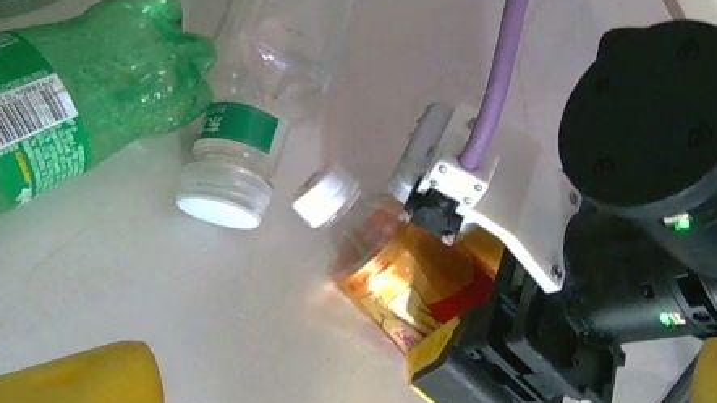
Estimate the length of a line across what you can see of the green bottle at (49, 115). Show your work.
True span: about 5.7 cm
Endpoints: (23, 30), (68, 178)
Apparent span = sqrt((68 - 23)^2 + (178 - 30)^2) = 155 px
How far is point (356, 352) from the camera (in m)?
0.324
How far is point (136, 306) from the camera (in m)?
0.271
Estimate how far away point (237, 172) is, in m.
0.280
